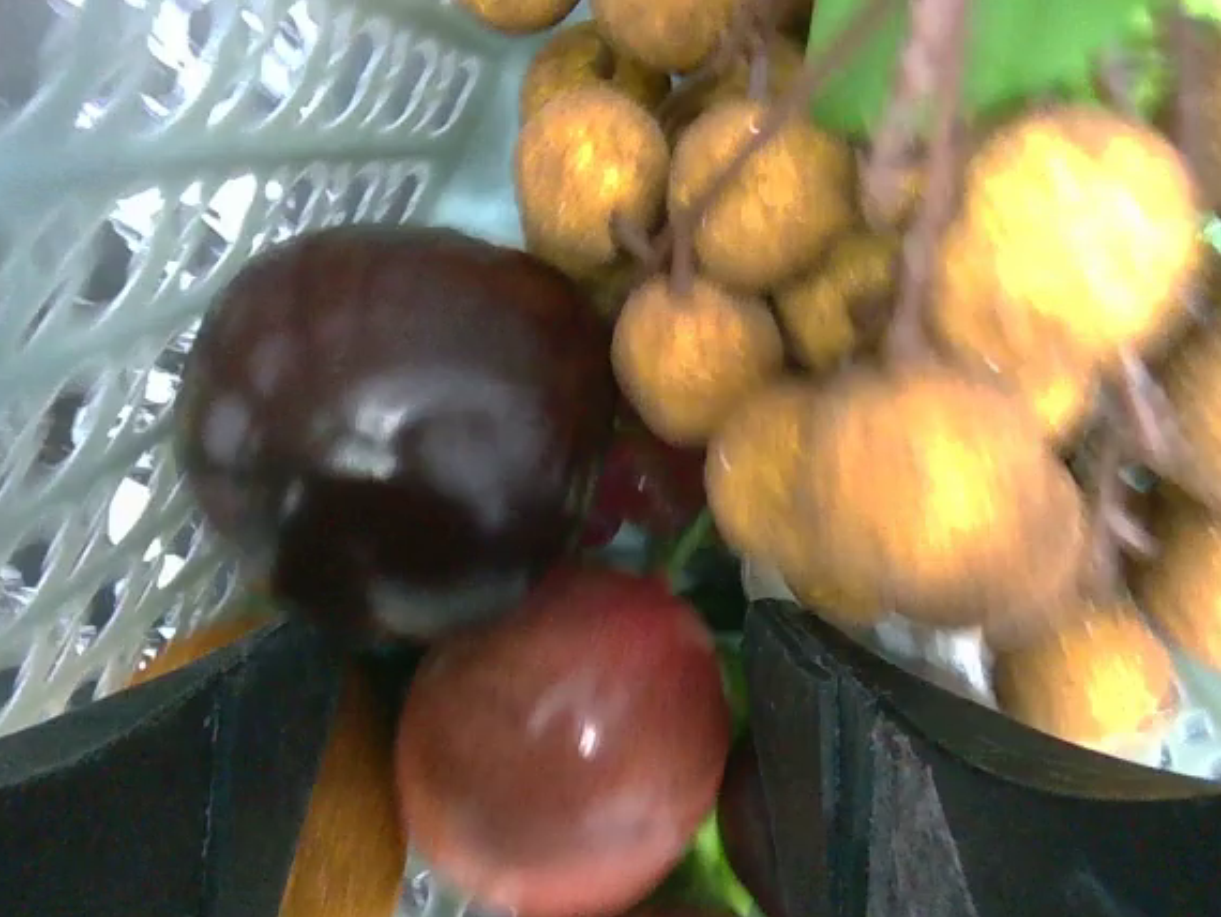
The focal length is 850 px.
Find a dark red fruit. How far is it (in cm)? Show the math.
Location: (399, 397)
Opposite edges: (187, 364), (585, 485)
Apparent span = √((585 - 187)² + (485 - 364)²) = 416 px
Physical span ≈ 5.6 cm
Depth = focal length × physical span / apparent span = 850 × 5.6 / 416 = 11.4 cm
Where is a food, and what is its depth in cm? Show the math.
Location: (699, 348)
Opposite edges: (636, 288), (737, 399)
Apparent span = √((737 - 636)² + (399 - 288)²) = 150 px
Physical span ≈ 2.0 cm
Depth = focal length × physical span / apparent span = 850 × 2.0 / 150 = 11.3 cm
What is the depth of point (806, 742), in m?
0.111
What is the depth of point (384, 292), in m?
0.109
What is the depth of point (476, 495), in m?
0.109
